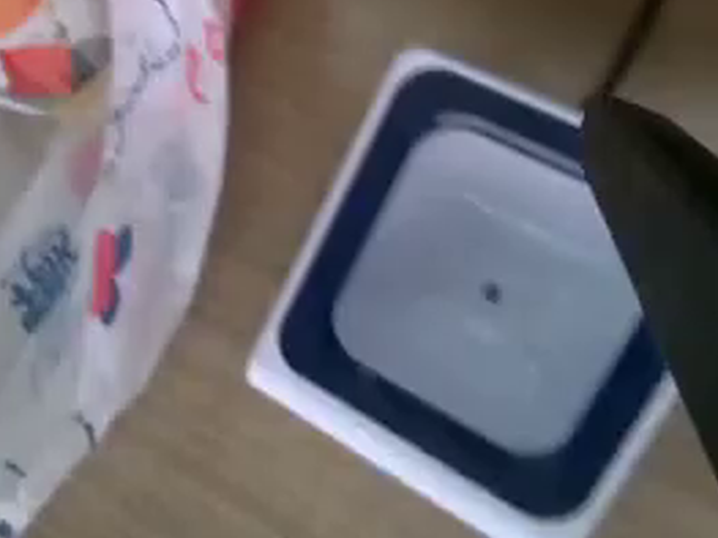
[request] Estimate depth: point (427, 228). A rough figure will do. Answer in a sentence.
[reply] The camera sees point (427, 228) at a depth of 23 cm.
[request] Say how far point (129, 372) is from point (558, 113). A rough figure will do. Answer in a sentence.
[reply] In the real scene, point (129, 372) and point (558, 113) are separated by 13 cm, point to point.
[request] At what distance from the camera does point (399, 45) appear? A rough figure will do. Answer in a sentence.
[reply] The range from the camera to point (399, 45) is 30 cm.
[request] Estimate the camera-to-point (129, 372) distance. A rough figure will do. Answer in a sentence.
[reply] In camera coordinates, point (129, 372) has a depth of 26 cm.
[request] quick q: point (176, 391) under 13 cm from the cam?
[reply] No
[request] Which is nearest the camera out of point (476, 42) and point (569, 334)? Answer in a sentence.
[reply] In this photo, of point (476, 42) and point (569, 334), the one closer to the camera is point (569, 334).
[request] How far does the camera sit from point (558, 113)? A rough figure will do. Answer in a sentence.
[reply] The estimated depth of point (558, 113) from the camera is 23 cm.
